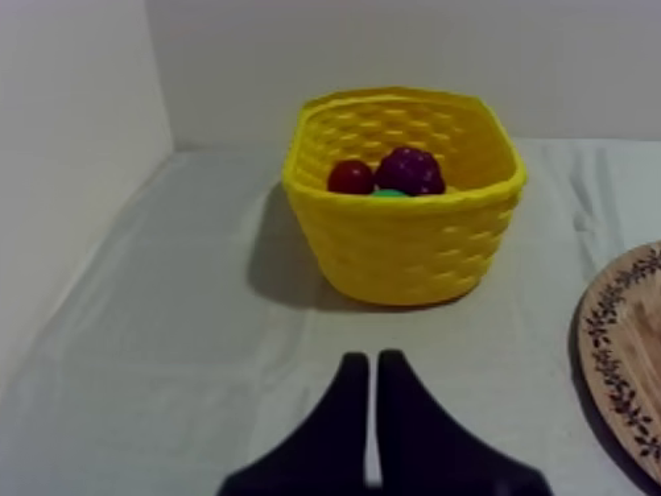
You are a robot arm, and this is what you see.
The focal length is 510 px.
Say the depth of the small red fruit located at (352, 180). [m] 0.521 metres.
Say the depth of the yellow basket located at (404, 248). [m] 0.380 metres.
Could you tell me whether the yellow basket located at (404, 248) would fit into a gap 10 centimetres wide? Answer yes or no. No.
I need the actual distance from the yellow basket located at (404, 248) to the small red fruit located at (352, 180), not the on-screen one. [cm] 16.3 centimetres.
